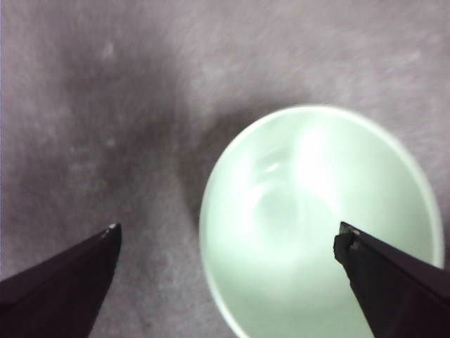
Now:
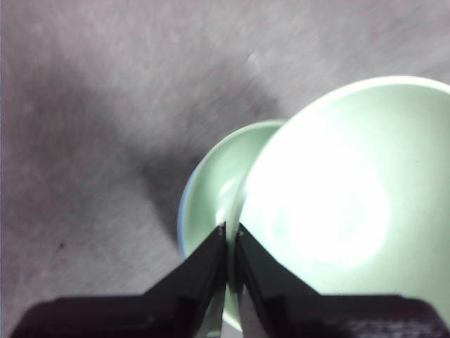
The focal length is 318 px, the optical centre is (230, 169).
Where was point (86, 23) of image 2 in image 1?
[382, 75]
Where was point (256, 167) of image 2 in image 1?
moved
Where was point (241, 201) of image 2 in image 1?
moved
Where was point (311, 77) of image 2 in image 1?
out of view
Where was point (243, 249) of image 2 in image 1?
on the gripper
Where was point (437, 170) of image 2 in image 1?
out of view
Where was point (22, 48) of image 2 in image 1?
[327, 80]
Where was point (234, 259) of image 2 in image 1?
on the gripper
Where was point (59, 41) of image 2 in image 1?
[357, 84]
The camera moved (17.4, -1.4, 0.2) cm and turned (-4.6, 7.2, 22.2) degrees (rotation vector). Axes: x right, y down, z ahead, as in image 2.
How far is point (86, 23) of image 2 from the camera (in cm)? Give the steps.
Match in image 1: (382, 75)
Lens distortion: small
With the camera's turn undone = (382, 75) rotated by (4.6, -7.2, -22.2) degrees = (290, 9)
Parallax in x = 290 - 86 = 204 px
Pixels from centre = 290 - 230 = 60 px
Depth = (focal length * move right - pixels from centre * move ahead) / parallax = (318 * 17.4 - 60 * 0.2) / 204 = (5533.2 - 12) / 204 = 5521.2 / 204 = 27.1 cm
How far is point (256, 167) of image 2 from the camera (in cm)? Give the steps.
Match in image 1: it moved, so can't triangulate
Estimated depth ≈ 12.3 cm
